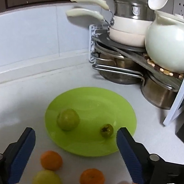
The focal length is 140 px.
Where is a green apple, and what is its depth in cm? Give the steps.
Position in the image: (67, 119)
Edge pixels: (57, 124), (78, 115)
Span in pixels = sqrt((78 - 57)^2 + (124 - 115)^2) = 23 px
Physical span ≈ 4.9 cm
Distance from the camera = focal length * physical span / span in pixels = 140 * 4.9 / 23 = 29.8 cm
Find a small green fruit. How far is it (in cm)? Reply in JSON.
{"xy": [107, 130], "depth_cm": 27.5}
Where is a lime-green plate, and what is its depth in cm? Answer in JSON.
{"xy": [96, 98], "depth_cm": 39.0}
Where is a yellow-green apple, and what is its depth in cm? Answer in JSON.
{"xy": [47, 183], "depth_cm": 17.7}
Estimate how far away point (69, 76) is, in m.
0.50
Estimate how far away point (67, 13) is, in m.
0.42
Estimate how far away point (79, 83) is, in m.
0.46
